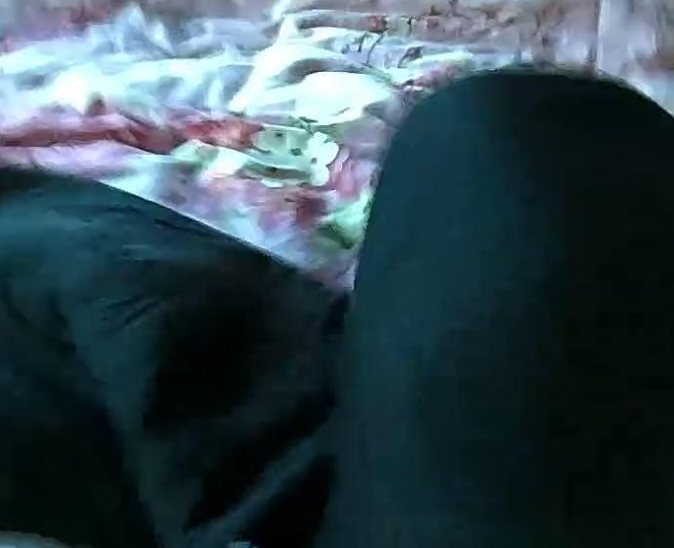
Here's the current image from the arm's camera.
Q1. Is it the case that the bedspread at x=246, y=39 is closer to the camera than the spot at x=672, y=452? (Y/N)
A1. N

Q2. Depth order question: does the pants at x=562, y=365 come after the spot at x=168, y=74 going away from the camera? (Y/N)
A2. N

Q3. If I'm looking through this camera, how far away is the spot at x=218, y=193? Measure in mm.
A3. 286 millimeters

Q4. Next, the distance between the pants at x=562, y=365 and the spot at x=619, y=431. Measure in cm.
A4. 1.3 centimeters

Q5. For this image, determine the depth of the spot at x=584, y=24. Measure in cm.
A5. 46.9 centimeters

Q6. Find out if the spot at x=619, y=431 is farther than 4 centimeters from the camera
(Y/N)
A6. Y

